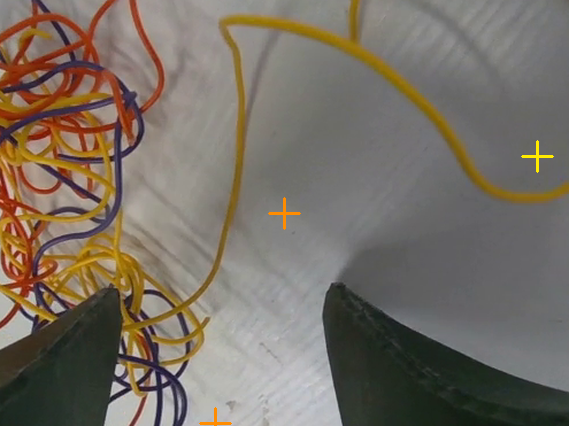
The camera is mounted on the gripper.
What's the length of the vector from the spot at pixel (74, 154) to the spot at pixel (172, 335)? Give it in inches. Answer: 3.2 inches
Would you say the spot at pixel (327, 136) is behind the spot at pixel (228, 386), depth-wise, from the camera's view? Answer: Nope
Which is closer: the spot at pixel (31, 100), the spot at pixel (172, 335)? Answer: The spot at pixel (31, 100)
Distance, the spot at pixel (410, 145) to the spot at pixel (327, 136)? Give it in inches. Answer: 0.9 inches
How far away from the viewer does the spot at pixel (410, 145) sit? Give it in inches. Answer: 5.1 inches
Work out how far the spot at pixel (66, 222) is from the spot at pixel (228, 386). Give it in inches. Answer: 3.5 inches
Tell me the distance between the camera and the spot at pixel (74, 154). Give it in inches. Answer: 6.6 inches
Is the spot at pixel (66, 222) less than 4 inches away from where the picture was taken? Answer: Nope
